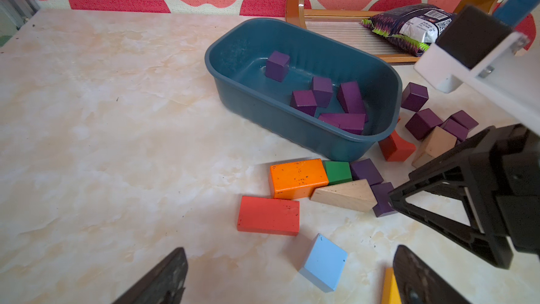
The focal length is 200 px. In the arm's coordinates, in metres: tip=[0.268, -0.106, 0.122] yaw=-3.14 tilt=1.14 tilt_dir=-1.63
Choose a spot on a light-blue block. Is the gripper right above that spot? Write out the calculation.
Light-blue block: pixel (324, 261)
Going straight down, the gripper lands at: (272, 282)
Offset right in the image ≈ 0.041 m
Offset up in the image ≈ 0.012 m
Image right, in the arm's axes = (cos(yaw), sin(yaw)) = (cos(-3.14), sin(-3.14)) = (-1.000, -0.002)
Image up, in the arm's axes = (-sin(yaw), cos(yaw)) = (0.002, -1.000)
Move = offset right × image right + offset up × image up = 0.041 × (-1.000, -0.002) + 0.012 × (0.002, -1.000) = (-0.041, -0.012) m
New position = tip + move = (0.268, -0.106) + (-0.041, -0.012) = (0.227, -0.118) m
Distance to move = √((-0.041)² + (-0.012)²) = 0.043 m
Lined up (within 0.02 m)? 0.043 ≥ 0.02, so no
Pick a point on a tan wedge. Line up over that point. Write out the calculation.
Tan wedge: pixel (345, 195)
Going straight down, the gripper lands at: (272, 282)
Offset right in the image ≈ 0.069 m
Offset up in the image ≈ 0.068 m
Image right, in the arm's axes = (cos(yaw), sin(yaw)) = (cos(-3.14), sin(-3.14)) = (-1.000, -0.002)
Image up, in the arm's axes = (-sin(yaw), cos(yaw)) = (0.002, -1.000)
Move = offset right × image right + offset up × image up = 0.069 × (-1.000, -0.002) + 0.068 × (0.002, -1.000) = (-0.069, -0.068) m
New position = tip + move = (0.268, -0.106) + (-0.069, -0.068) = (0.199, -0.174) m
Distance to move = √((-0.069)² + (-0.068)²) = 0.097 m
Lined up to begin with (within 0.02 m)? 0.097 ≥ 0.02, so no
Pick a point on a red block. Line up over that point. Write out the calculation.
Red block: pixel (267, 215)
Going straight down, the gripper lands at: (272, 282)
Offset right in the image ≈ -0.008 m
Offset up in the image ≈ 0.050 m
Image right, in the arm's axes = (cos(yaw), sin(yaw)) = (cos(-3.14), sin(-3.14)) = (-1.000, -0.002)
Image up, in the arm's axes = (-sin(yaw), cos(yaw)) = (0.002, -1.000)
Move = offset right × image right + offset up × image up = -0.008 × (-1.000, -0.002) + 0.050 × (0.002, -1.000) = (0.008, -0.050) m
New position = tip + move = (0.268, -0.106) + (0.008, -0.050) = (0.276, -0.156) m
Distance to move = √(0.008² + (-0.050)²) = 0.051 m
Lined up to begin with (within 0.02 m)? 0.051 ≥ 0.02, so no
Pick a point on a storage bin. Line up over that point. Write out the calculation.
Storage bin: pixel (248, 100)
Going straight down, the gripper lands at: (272, 282)
Offset right in the image ≈ -0.039 m
Offset up in the image ≈ 0.163 m
Image right, in the arm's axes = (cos(yaw), sin(yaw)) = (cos(-3.14), sin(-3.14)) = (-1.000, -0.002)
Image up, in the arm's axes = (-sin(yaw), cos(yaw)) = (0.002, -1.000)
Move = offset right × image right + offset up × image up = -0.039 × (-1.000, -0.002) + 0.163 × (0.002, -1.000) = (0.039, -0.163) m
New position = tip + move = (0.268, -0.106) + (0.039, -0.163) = (0.307, -0.269) m
Distance to move = √(0.039² + (-0.163)²) = 0.168 m
Lined up to begin with (within 0.02 m)? 0.168 ≥ 0.02, so no
